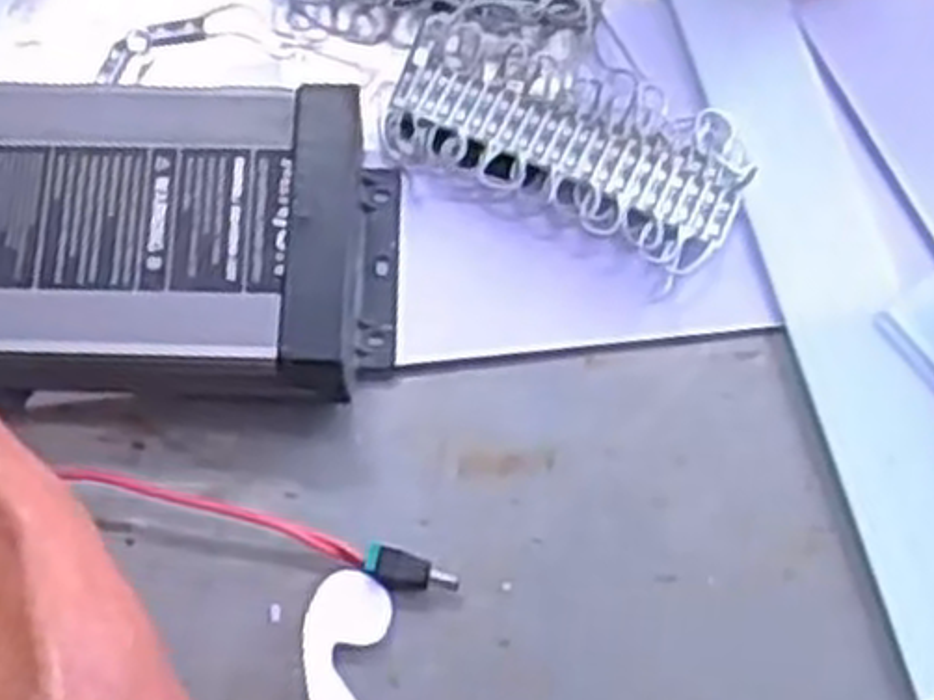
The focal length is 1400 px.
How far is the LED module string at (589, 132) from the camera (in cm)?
56.5
